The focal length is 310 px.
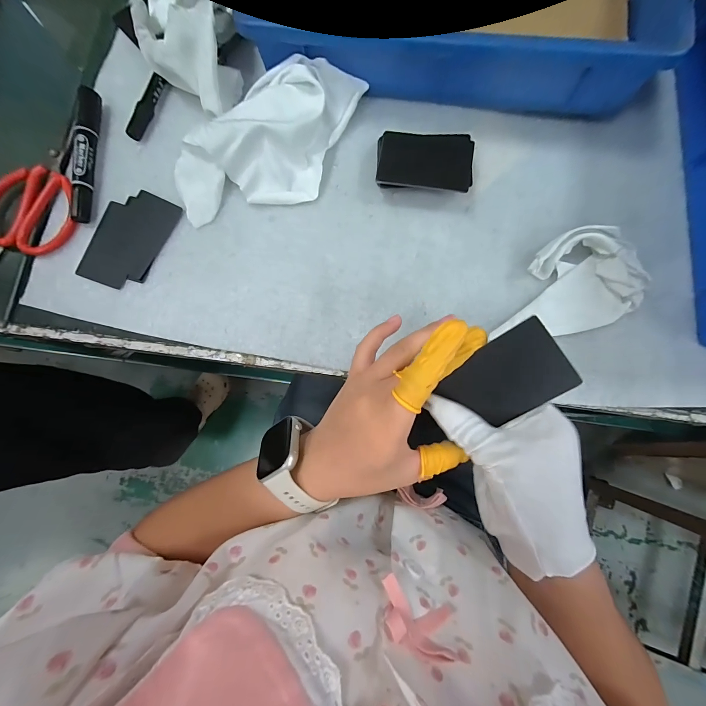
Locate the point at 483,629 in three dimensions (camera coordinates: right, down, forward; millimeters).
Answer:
(77, 163, 181)

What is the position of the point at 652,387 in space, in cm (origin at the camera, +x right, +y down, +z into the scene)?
(25.6, 3.0, 26.3)

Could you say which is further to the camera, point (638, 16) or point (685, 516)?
point (685, 516)

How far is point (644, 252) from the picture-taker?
28.2 centimetres

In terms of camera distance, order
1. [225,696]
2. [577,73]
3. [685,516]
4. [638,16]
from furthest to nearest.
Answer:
[685,516] > [638,16] > [577,73] > [225,696]

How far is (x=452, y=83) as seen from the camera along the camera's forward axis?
11.53 inches

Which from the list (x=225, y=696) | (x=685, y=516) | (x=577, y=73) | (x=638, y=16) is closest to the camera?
(x=225, y=696)

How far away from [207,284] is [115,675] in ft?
0.889

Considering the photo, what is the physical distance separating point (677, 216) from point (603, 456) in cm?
94.7

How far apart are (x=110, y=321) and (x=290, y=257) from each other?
0.186 metres

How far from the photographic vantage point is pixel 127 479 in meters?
1.025

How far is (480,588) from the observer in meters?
0.201

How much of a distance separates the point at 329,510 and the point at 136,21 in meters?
0.505

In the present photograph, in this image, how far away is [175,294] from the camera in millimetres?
305

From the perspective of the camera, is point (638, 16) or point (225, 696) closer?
point (225, 696)

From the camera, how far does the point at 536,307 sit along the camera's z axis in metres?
0.283

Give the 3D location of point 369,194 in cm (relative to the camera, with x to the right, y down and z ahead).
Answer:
(1.7, -15.9, 31.0)

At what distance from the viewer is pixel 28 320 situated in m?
0.306

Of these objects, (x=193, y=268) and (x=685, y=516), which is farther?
(x=685, y=516)

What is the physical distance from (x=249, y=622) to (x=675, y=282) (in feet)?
1.388

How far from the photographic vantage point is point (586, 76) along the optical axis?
0.261 metres

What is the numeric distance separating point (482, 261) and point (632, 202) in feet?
0.499

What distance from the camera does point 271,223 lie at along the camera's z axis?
310 mm
